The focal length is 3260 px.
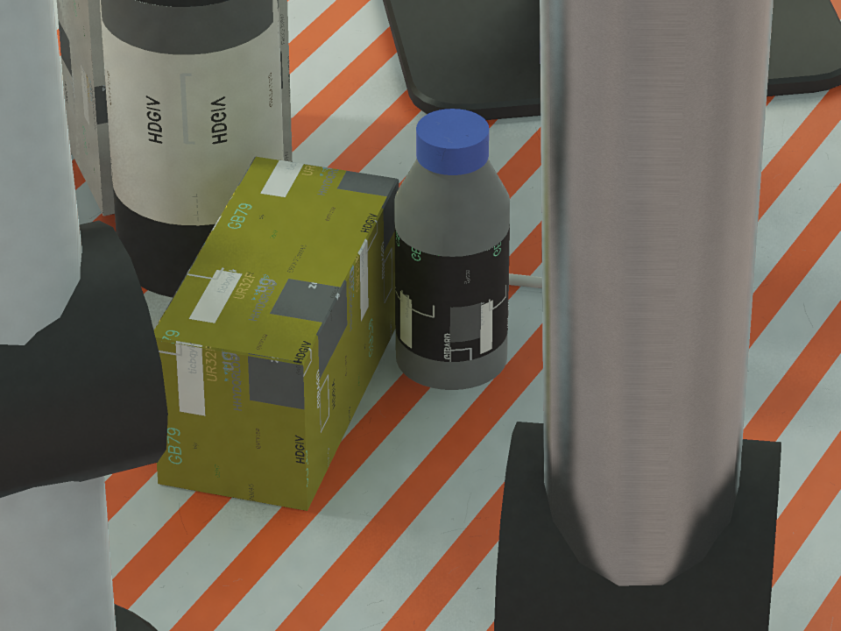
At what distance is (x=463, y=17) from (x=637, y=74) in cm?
79.5

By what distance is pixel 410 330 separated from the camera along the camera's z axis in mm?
1380

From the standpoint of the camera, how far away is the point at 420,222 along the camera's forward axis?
4.408 ft

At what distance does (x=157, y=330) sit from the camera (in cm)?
129.6

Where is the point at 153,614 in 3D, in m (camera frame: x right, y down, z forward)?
(-0.104, 0.117, 1.273)

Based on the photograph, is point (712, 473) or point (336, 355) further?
point (336, 355)

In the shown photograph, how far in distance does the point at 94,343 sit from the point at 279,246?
0.906 ft

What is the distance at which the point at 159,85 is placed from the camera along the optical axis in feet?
4.520

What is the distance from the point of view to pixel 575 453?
0.965 metres

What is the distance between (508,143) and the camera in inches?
60.74

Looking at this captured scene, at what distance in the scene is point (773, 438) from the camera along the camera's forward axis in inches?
53.61

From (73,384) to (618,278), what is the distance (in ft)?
0.815

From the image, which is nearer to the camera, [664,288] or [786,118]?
[664,288]

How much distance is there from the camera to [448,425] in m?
1.369

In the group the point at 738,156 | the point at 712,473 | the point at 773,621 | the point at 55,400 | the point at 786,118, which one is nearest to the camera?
the point at 738,156

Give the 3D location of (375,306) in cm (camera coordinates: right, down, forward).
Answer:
(-1.9, -0.4, 138.0)

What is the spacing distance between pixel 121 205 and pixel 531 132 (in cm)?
22.0
